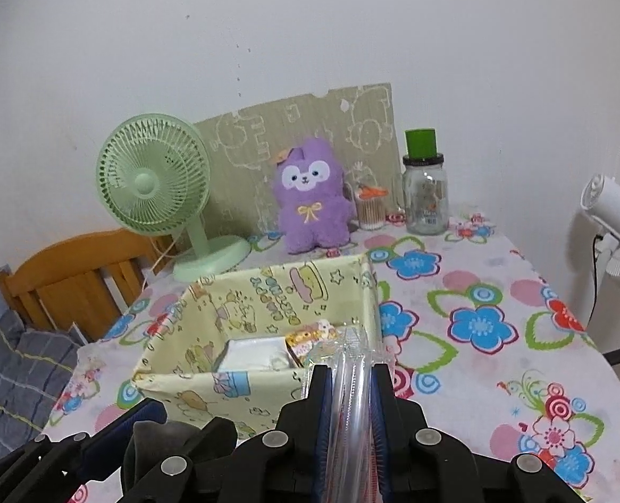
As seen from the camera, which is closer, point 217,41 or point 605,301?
point 217,41

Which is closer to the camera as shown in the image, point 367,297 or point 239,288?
point 367,297

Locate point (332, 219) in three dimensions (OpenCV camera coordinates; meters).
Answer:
(0.038, -0.057, 0.578)

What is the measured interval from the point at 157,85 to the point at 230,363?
2.084ft

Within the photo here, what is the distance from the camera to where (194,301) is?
33.8cm

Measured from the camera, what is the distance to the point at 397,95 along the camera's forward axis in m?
0.593

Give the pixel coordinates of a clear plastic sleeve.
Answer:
(348, 465)

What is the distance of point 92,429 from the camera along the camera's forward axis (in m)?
0.296

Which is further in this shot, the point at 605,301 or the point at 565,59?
the point at 605,301

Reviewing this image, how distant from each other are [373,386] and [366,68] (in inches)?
25.06

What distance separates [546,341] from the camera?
0.891 ft

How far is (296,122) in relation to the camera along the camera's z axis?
2.100 feet

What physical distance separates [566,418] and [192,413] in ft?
1.039

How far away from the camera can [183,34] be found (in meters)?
0.565

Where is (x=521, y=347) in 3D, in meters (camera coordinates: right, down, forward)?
(0.218, 0.095, 0.276)

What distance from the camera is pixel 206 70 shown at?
60.3 cm

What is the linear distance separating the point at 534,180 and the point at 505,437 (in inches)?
25.11

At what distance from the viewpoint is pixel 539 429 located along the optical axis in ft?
0.622

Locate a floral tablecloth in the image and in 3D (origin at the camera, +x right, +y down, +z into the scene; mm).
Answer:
[485, 300], at (216, 57, 360)
